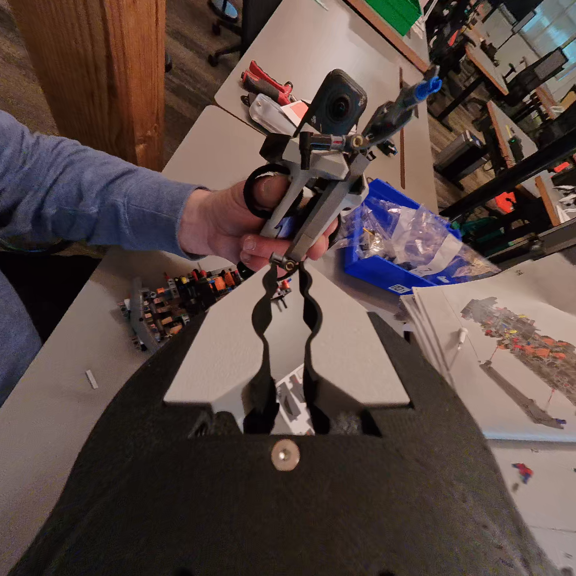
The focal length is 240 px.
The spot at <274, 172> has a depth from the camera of 179 millimetres.
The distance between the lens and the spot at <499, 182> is 791 millimetres.
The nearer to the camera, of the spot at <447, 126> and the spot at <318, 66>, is the spot at <318, 66>.
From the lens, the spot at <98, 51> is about 413 millimetres away.
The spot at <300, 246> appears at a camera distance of 143 millimetres.
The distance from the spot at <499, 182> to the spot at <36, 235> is 1146 millimetres.
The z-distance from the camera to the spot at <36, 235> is 282 millimetres.
